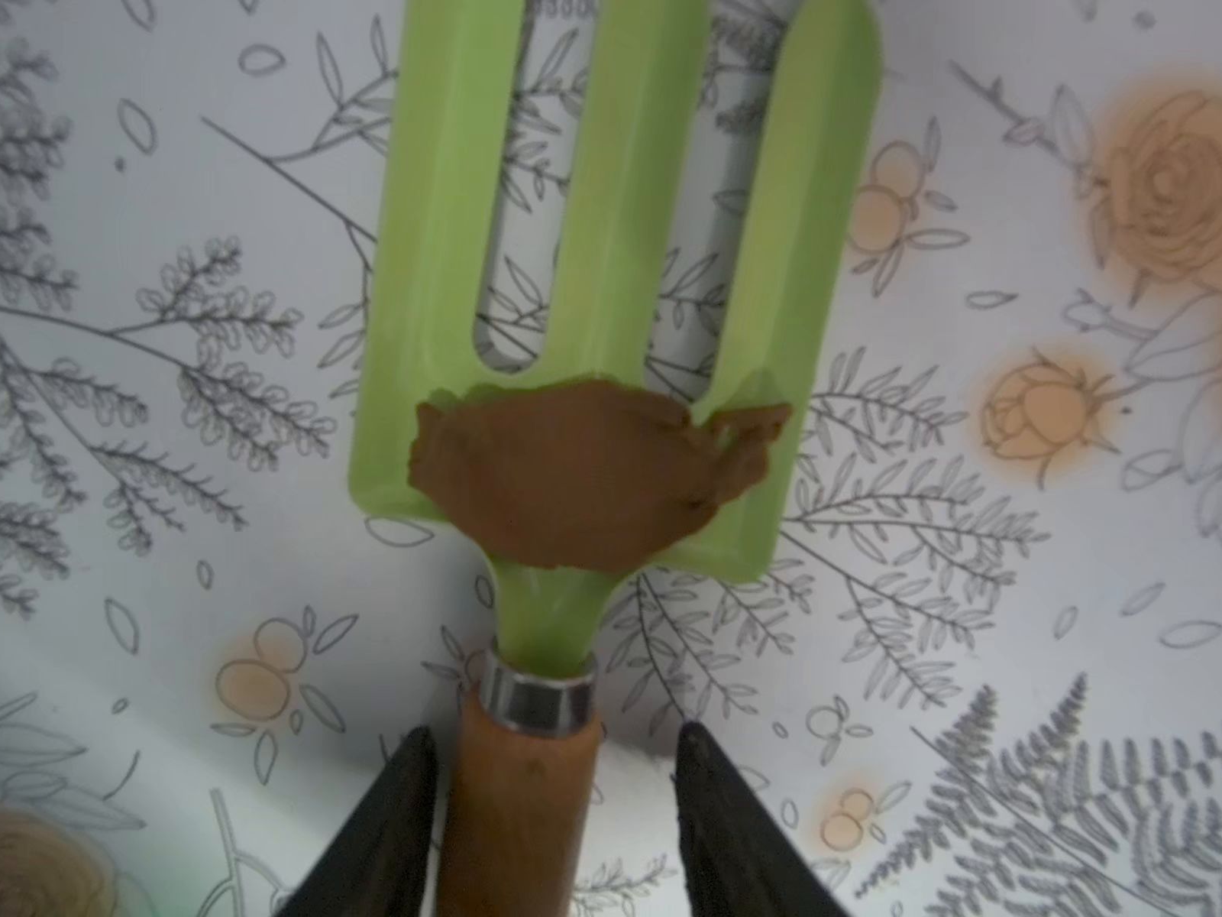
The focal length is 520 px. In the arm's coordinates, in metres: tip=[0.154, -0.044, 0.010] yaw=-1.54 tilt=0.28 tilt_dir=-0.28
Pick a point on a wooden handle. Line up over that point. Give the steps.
Wooden handle: at (516, 817)
Spot straight below the gripper: (550, 747)
Gap right in the image ~ -0.007 m
Gap up in the image ~ 0.002 m
Image right, in the arm's axes = (cos(yaw), sin(yaw)) = (cos(-1.54), sin(-1.54)) = (0.031, -1.000)
Image up, in the arm's axes = (-sin(yaw), cos(yaw)) = (1.000, 0.031)
Move = gap right * image right + gap up * image up = -0.007 * (0.031, -1.000) + 0.002 * (1.000, 0.031) = (0.002, 0.007) m
Target = tip + move = (0.154, -0.044) + (0.002, 0.007) = (0.156, -0.037) m
Length of the move = sqrt(0.002**2 + 0.007**2) = 0.007 m
Lined up before the move (within 0.02 m)? 0.007 < 0.02, so yes
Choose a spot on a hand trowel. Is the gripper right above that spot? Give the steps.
Hand trowel: at (610, 239)
Spot straight below the gripper: (550, 747)
Gap right in the image ~ 0.009 m
Gap up in the image ~ 0.082 m
Image right, in the arm's axes = (cos(yaw), sin(yaw)) = (cos(-1.54), sin(-1.54)) = (0.031, -1.000)
Image up, in the arm's axes = (-sin(yaw), cos(yaw)) = (1.000, 0.031)
Move = gap right * image right + gap up * image up = 0.009 * (0.031, -1.000) + 0.082 * (1.000, 0.031) = (0.082, -0.006) m
Target = tip + move = (0.154, -0.044) + (0.082, -0.006) = (0.236, -0.050) m
Length of the move = sqrt(0.082**2 + (-0.006)**2) = 0.082 m
Lined up (within 0.02 m)? 0.082 >= 0.02, so no
